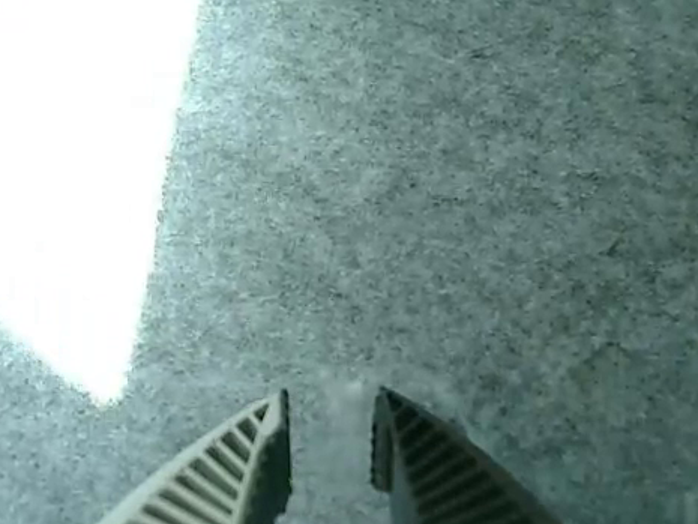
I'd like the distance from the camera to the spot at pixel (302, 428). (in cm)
18.6 centimetres
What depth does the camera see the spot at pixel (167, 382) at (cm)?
19.3 centimetres
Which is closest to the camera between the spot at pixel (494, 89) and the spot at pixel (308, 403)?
the spot at pixel (308, 403)
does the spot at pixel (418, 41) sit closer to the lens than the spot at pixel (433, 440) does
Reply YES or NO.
NO
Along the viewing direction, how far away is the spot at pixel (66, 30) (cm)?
24.8 centimetres
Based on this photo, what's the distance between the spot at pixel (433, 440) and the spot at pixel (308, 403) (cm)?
7.7 centimetres
